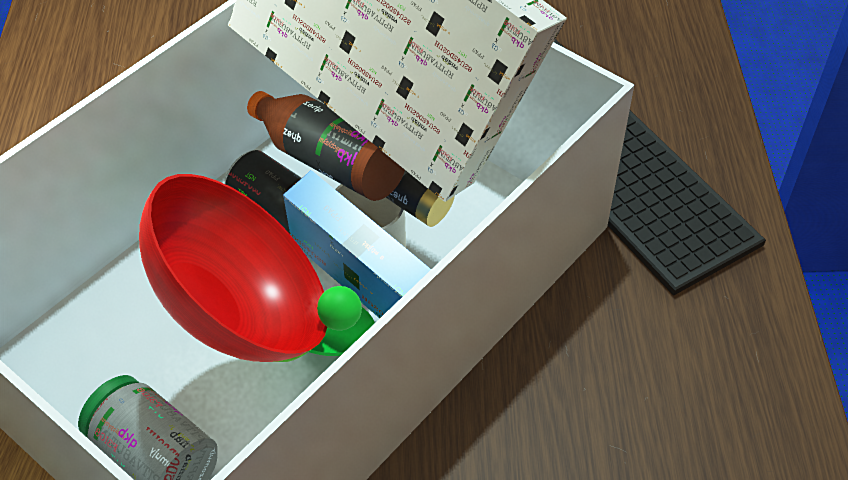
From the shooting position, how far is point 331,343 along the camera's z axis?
3.653ft

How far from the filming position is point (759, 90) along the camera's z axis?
2654mm

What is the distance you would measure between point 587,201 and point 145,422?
0.49 metres

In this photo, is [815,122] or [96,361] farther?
[815,122]

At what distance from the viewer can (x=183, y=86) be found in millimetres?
1167

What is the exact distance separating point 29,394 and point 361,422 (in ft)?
0.92

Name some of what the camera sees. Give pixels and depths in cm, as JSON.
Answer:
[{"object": "ball", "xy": [339, 308], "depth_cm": 96.9}, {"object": "jar", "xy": [146, 433], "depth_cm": 100.2}]

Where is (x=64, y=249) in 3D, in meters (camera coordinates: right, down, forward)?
(-0.376, 0.010, 1.152)

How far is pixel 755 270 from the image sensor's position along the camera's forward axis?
1211mm

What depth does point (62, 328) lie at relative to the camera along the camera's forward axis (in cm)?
116.7

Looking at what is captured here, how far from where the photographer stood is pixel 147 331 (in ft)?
3.82

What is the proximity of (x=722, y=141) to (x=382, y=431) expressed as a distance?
585 mm

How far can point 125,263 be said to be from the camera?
1.22 meters

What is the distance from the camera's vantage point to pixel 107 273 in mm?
1212

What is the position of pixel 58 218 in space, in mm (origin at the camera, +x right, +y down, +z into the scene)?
(-371, -22, 1121)

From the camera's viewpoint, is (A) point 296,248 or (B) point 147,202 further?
(A) point 296,248

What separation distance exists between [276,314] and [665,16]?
2.443 ft

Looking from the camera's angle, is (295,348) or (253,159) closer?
(295,348)
